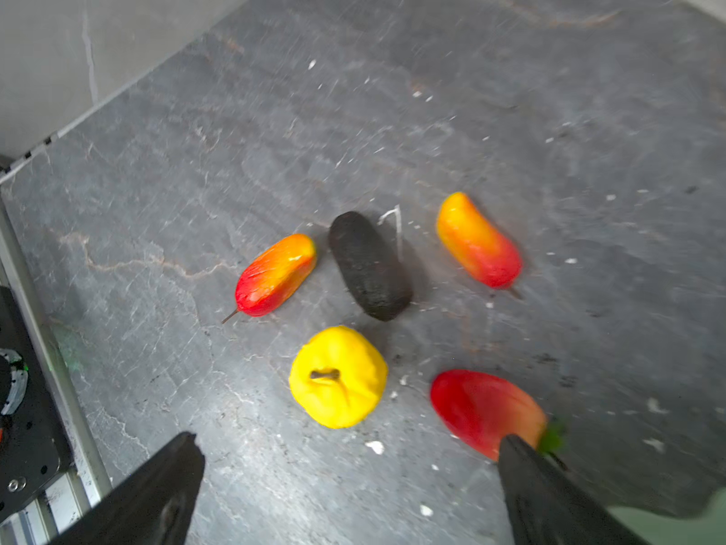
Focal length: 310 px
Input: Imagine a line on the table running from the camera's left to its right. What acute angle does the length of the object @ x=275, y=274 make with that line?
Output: 42°
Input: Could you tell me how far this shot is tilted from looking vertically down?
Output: 18°
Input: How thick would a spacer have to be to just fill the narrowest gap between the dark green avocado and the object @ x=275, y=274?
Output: 14 mm
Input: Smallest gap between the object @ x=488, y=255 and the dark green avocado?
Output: 42 mm
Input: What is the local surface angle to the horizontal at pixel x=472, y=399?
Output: 27°
